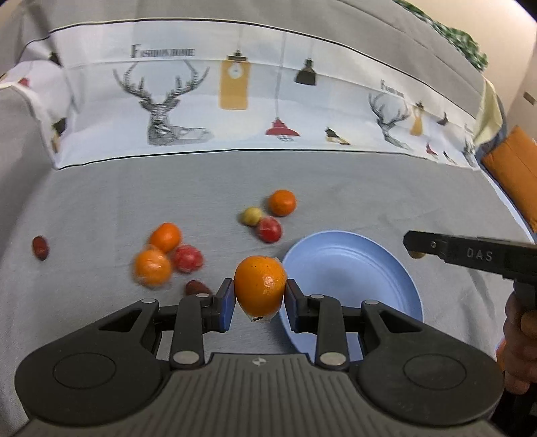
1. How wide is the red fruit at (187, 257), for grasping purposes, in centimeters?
About 3.2 cm
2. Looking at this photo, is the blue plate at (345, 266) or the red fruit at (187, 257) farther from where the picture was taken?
The blue plate
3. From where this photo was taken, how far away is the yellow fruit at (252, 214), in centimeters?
About 32.7 cm
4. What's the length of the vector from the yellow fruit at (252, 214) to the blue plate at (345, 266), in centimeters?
About 14.0 cm
